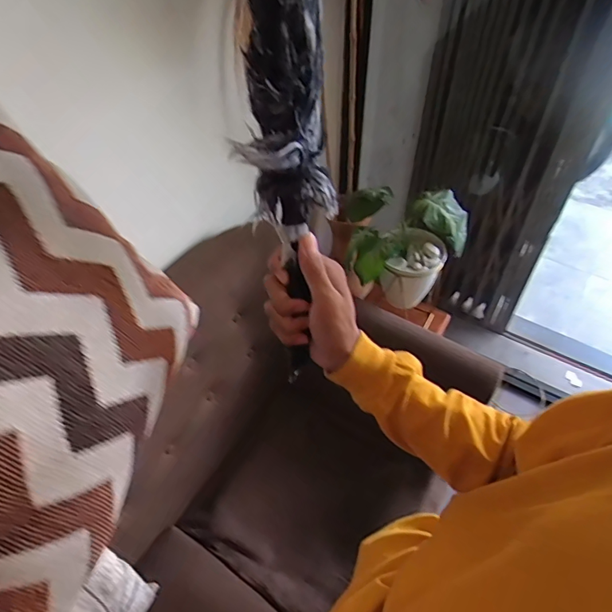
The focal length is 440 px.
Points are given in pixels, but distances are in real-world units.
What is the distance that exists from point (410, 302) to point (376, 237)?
233mm

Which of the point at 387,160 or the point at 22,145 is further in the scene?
the point at 387,160

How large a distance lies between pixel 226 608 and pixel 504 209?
135.3cm

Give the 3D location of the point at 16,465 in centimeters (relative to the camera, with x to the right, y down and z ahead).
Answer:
(-16.9, 9.3, 25.5)

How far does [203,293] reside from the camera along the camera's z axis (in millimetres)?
1046

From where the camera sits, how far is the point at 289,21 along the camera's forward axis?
286 mm

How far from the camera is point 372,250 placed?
1101 millimetres

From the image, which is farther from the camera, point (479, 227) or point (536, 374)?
point (536, 374)

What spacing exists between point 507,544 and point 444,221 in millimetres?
783

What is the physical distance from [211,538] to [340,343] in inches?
34.15

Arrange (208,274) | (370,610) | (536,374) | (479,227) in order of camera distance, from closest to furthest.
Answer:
(370,610) → (208,274) → (479,227) → (536,374)

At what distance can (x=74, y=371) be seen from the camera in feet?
0.936

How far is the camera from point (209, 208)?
1.101 meters

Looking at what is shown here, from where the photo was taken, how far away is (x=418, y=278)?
110.2 centimetres

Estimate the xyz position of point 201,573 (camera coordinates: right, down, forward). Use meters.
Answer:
(-0.232, 0.597, 0.980)

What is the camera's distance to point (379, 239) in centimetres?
111.4

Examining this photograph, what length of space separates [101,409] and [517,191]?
137.0cm

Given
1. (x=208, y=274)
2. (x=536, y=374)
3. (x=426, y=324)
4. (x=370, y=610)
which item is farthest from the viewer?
(x=536, y=374)

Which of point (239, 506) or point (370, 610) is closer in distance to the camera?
point (370, 610)

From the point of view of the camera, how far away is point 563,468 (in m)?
0.314

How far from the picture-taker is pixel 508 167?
1312 mm

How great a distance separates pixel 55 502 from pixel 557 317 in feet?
6.676

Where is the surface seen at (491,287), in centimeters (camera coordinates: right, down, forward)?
(75.9, -7.6, 179.2)
